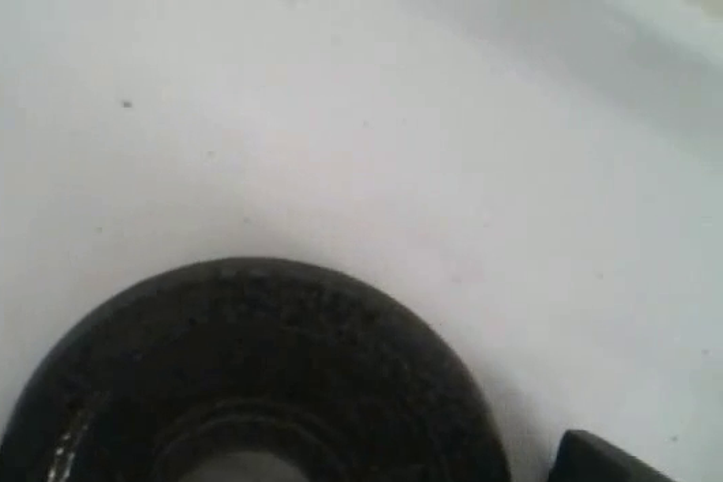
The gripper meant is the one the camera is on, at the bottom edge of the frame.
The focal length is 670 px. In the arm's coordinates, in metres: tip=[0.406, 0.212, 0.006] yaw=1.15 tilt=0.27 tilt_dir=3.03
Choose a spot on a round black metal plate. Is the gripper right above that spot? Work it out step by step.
Round black metal plate: pixel (289, 360)
Going straight down, the gripper lands at: (284, 464)
Error right in the image ~ 0.001 m
Error up in the image ~ 0.021 m
Image right, in the arm's axes = (cos(yaw), sin(yaw)) = (cos(1.15), sin(1.15)) = (0.408, 0.913)
Image up, in the arm's axes = (-sin(yaw), cos(yaw)) = (-0.913, 0.408)
Move = error right * image right + error up * image up = 0.001 * (0.408, 0.913) + 0.021 * (-0.913, 0.408) = (-0.019, 0.009) m
New position = tip + move = (0.406, 0.212) + (-0.019, 0.009) = (0.387, 0.221) m
Length of the move = sqrt((-0.019)**2 + 0.009**2) = 0.021 m
Lined up (within 0.02 m)? 0.021 >= 0.02, so no
